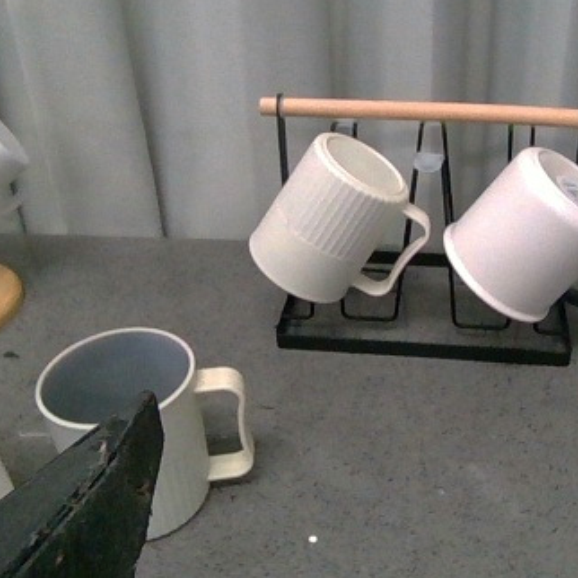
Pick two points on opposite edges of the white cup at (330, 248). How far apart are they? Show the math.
Real size: about 11.4 cm
Opposite edges: (298, 295), (389, 163)
Size in pixels = sqrt((389 - 298)^2 + (295 - 163)^2) = 160 px
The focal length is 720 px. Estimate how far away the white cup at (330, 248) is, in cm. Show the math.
Depth = focal length * real size / size in pixels = 720 * 11.4 / 160 = 51.3 cm
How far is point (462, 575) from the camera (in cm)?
39.0
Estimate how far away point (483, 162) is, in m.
0.599
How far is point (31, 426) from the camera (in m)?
0.488
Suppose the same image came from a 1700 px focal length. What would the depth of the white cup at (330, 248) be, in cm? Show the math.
Depth = focal length * real size / size in pixels = 1700 * 11.4 / 160 = 121.1 cm
